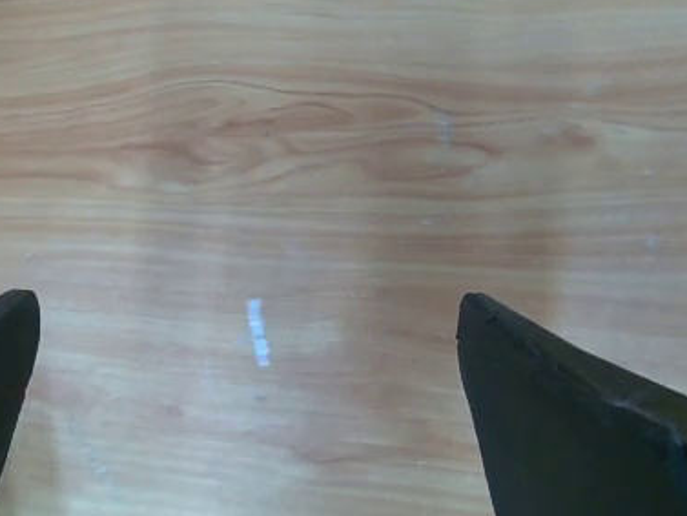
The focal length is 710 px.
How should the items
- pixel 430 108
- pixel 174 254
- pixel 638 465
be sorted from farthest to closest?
pixel 174 254 > pixel 430 108 > pixel 638 465

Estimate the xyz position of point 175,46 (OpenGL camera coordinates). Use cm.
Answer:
(-6.8, 8.5, -27.7)

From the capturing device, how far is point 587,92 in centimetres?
24.8

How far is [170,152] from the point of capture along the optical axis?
0.278 metres

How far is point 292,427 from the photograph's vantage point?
0.270 meters

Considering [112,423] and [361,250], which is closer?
[361,250]

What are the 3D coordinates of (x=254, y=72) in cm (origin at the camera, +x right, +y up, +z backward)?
(-3.5, 7.2, -27.1)

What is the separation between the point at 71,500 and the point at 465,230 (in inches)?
7.63

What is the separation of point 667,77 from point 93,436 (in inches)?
9.98

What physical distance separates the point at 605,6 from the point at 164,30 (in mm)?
165

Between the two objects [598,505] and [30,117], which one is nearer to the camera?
[598,505]

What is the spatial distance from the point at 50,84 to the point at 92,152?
36 millimetres

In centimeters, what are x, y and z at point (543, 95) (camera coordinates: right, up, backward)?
(6.9, 5.7, -25.1)

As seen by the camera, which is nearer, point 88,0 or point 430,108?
point 430,108

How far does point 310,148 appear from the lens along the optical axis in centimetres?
26.7

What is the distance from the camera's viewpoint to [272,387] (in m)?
0.272

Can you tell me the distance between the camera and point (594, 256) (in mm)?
249

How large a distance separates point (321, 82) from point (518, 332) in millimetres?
169

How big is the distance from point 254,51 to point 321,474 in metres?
0.163

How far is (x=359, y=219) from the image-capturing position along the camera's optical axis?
264 millimetres

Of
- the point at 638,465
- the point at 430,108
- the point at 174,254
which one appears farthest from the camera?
the point at 174,254

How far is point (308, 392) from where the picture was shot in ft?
0.883

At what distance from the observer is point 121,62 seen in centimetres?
28.2
